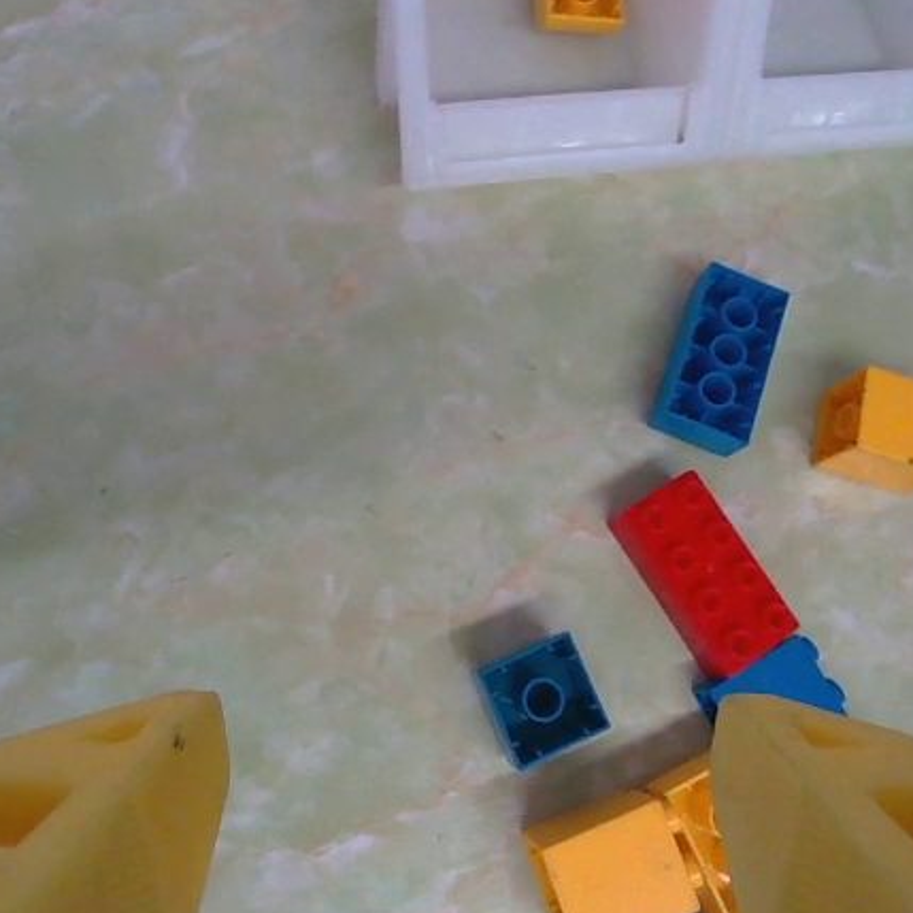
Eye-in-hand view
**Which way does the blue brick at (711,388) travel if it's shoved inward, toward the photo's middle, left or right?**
left

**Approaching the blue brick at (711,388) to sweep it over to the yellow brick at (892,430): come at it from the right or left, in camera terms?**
left

